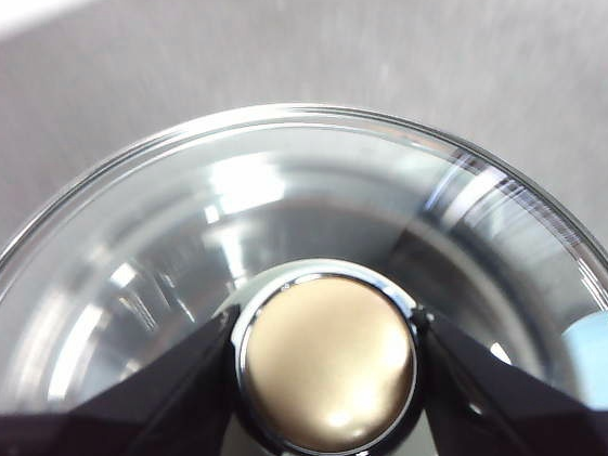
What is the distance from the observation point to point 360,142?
182mm

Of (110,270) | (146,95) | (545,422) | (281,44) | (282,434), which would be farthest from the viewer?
(281,44)

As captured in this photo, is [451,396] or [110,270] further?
[110,270]

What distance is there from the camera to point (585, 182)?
1.421 ft

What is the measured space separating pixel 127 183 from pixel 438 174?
4.38 inches

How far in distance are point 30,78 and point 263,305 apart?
47.6 centimetres

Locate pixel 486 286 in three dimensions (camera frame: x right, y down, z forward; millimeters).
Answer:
(67, 22, 179)

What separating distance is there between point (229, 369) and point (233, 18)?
0.496 meters

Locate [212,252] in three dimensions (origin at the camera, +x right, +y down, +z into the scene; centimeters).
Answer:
(-3.5, 0.9, 18.9)

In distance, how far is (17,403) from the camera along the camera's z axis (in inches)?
6.40

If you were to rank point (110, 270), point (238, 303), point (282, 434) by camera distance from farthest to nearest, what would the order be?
point (110, 270), point (238, 303), point (282, 434)

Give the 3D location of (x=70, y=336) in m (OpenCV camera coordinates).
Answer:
(-0.079, 0.037, 0.173)

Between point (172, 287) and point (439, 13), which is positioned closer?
point (172, 287)

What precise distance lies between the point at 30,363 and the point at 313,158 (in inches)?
4.63

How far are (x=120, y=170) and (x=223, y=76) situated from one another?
0.342m

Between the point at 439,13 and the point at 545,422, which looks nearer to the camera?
the point at 545,422

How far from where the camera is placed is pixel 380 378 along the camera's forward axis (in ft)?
0.323

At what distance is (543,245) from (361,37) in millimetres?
414

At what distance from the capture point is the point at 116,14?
52.8 cm

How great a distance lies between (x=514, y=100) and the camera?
0.482m

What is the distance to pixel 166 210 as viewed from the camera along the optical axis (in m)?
0.182

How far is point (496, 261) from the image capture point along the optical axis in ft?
0.579

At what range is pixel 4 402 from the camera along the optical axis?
0.161 m
